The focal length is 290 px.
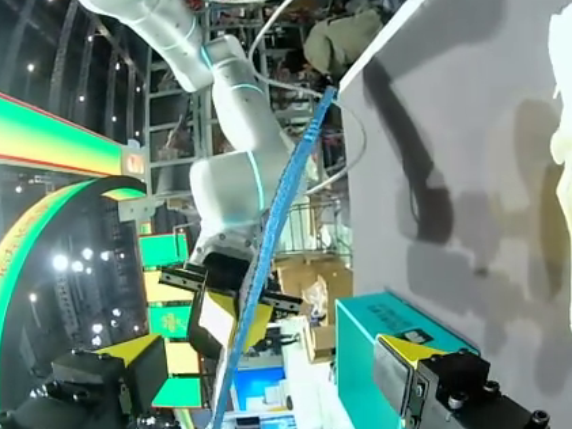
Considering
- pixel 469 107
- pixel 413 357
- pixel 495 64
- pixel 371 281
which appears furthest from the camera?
pixel 371 281

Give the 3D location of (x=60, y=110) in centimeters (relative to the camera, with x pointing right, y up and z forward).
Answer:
(-458.9, 225.2, 428.1)

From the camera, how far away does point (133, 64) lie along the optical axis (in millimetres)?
6104

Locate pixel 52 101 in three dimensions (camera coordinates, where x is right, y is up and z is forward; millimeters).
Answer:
(-4607, 2384, 3985)

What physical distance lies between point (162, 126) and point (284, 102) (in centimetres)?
115.6

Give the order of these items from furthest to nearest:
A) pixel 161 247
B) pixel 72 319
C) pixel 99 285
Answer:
pixel 161 247 > pixel 99 285 > pixel 72 319

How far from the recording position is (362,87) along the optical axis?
0.742 m

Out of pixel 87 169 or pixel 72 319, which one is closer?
pixel 72 319

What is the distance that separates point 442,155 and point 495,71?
0.623 feet

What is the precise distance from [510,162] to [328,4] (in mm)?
3176

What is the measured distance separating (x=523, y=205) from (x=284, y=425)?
6796 millimetres

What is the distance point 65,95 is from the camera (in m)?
4.352

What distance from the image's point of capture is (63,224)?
4335 millimetres

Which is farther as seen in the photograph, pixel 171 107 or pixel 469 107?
pixel 171 107

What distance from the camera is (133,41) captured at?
18.808 ft

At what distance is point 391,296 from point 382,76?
53.4cm

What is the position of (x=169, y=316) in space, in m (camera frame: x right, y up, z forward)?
(-2.938, -2.543, 6.479)

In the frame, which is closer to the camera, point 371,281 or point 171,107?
point 371,281

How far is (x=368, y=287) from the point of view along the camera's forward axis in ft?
2.672

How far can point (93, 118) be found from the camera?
533.8cm

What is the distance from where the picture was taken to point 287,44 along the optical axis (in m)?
2.505

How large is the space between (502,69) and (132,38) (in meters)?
8.172

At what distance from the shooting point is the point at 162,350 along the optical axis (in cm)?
9.9
